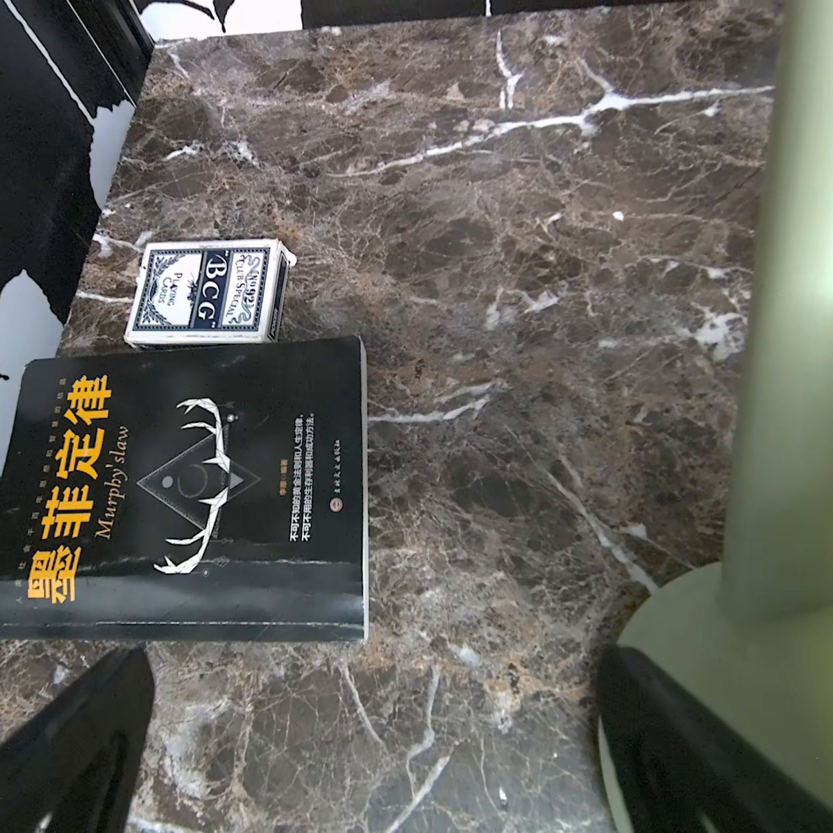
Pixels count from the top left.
For the fingers to point straight at the large sage-green can at pixel 799,359, how much horizontal and vertical travel is needed? [centimeters] A rough figure will do. Return JSON. Use signs: + is right and down. -> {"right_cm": 12, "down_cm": -4}
Where's the black book at pixel 178,497 relative to the claw, left or right? Return JSON. -> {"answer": "left"}
What is the forward (approach-axis) distance from the jaw tips to the large sage-green can at pixel 799,359? [centimeters] A rough figure will do. Return JSON. -> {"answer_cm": 6}
Ignoring left-right and up-down, how far ahead of the fingers along the tool axis is the black book at pixel 178,497? [centimeters] A rough figure will do. Return JSON. -> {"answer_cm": 14}
